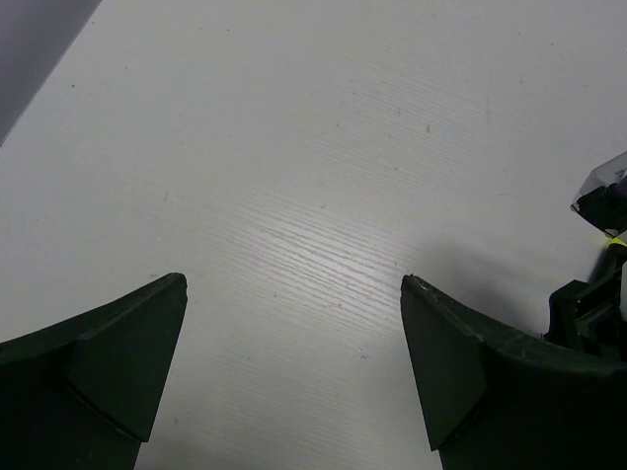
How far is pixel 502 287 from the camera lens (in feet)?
1.062

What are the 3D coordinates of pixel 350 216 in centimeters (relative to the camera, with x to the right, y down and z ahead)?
(3.0, -1.5, 32.3)

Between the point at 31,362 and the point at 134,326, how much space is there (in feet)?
0.129

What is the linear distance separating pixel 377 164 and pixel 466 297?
133 mm

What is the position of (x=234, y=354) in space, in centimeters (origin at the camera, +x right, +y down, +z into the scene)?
(-5.8, 8.8, 28.2)

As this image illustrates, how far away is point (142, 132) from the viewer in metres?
0.320

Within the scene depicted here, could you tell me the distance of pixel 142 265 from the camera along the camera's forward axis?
29.1 centimetres

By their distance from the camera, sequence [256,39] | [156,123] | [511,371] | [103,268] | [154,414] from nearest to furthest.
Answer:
1. [511,371]
2. [154,414]
3. [103,268]
4. [156,123]
5. [256,39]

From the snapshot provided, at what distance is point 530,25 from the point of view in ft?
1.343

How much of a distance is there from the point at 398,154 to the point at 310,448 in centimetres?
24.7

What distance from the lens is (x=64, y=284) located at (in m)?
0.280

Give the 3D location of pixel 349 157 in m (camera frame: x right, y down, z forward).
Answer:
(0.031, -0.067, 0.338)

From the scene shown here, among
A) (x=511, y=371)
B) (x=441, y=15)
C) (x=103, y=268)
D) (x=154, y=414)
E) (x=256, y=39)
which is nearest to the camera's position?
(x=511, y=371)

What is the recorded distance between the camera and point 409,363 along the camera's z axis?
0.296 metres

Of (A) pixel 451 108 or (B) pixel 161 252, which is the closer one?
(B) pixel 161 252

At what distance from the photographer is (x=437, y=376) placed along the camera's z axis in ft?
0.351

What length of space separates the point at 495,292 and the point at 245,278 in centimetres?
20.5

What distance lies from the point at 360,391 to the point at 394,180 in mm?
175

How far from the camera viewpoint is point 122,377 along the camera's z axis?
0.100 metres

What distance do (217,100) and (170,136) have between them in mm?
53

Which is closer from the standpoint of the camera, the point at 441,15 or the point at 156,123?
the point at 156,123

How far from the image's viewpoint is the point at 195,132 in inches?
12.84
